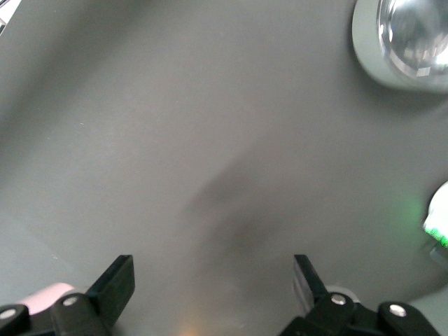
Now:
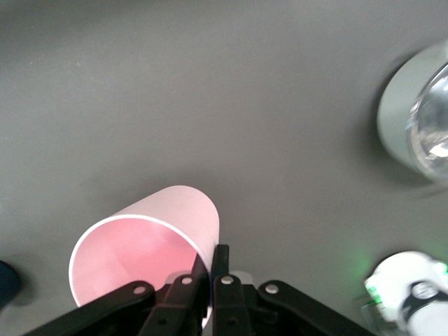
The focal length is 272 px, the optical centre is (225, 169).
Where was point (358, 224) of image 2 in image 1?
[389, 168]
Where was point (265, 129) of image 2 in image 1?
[256, 113]
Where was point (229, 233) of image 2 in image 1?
[265, 222]
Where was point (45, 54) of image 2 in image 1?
[56, 126]
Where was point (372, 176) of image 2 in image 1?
[381, 114]
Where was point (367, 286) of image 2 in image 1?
[428, 230]
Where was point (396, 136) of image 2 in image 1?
[379, 64]
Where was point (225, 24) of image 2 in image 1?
[182, 37]
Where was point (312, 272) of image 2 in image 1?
[364, 234]
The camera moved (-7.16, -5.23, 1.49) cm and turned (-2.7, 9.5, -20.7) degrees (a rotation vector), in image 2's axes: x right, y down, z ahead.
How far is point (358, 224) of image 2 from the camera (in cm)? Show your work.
Match in image 1: (389, 168)
Lens distortion: small
Without the rotation = (389, 168) rotated by (2.7, -9.5, 20.7) degrees = (326, 202)
Disparity in x = 326 - 358 = -32 px
Pixels from centre = 326 - 225 = 101 px
Depth = (focal length · move right - pixels from centre · move ahead) / disparity = (272 · (-7.16) - 101 · 1.49) / (-32) = (-1947.52 - 150.49) / (-32) = -2098.01 / (-32) = 65.6 cm
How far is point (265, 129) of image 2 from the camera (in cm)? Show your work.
Match in image 1: (256, 113)
Lens distortion: small
Without the rotation = (256, 113) rotated by (2.7, -9.5, 20.7) degrees = (232, 107)
Disparity in x = 232 - 265 = -33 px
Pixels from centre = 232 - 225 = 7 px
Depth = (focal length · move right - pixels from centre · move ahead) / disparity = (272 · (-7.16) - 7 · 1.49) / (-33) = (-1947.52 - 10.43) / (-33) = -1957.95 / (-33) = 59.3 cm
